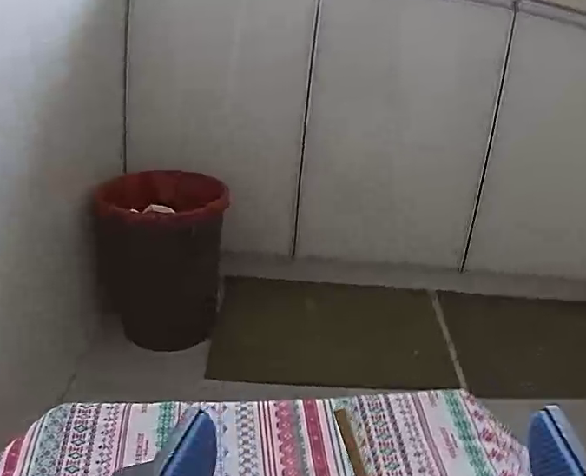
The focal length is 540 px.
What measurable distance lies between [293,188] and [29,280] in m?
0.61

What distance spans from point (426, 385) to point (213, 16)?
0.86m

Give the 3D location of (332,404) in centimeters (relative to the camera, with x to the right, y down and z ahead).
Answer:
(3.9, 17.4, 54.2)

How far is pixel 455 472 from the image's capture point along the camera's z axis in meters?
0.47

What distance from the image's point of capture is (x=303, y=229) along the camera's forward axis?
1235 mm

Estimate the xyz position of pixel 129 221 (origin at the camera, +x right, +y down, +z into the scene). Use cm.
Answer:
(-29.0, -3.3, 91.9)

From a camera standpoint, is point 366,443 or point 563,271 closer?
point 366,443

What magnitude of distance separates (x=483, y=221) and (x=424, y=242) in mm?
151

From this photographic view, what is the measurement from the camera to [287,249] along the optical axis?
1261mm

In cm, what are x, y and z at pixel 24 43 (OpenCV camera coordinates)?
(-39.4, -28.1, 66.8)

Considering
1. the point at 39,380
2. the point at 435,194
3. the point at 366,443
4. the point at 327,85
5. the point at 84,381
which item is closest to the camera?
the point at 366,443

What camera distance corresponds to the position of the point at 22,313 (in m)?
0.75

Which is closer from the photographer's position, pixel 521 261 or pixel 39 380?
pixel 39 380

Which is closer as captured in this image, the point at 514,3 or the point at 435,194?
the point at 514,3

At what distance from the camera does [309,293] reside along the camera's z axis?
127.5 cm

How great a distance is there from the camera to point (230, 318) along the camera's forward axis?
1.17 metres

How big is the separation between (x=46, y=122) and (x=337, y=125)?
0.60m

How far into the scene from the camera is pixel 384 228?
1224mm

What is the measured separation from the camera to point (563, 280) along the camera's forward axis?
1.26 meters

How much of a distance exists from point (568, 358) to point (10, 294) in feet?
3.68

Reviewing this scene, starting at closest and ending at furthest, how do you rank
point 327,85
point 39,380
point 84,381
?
point 39,380, point 84,381, point 327,85

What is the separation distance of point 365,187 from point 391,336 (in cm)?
33.5

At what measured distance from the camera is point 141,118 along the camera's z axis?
3.729 feet
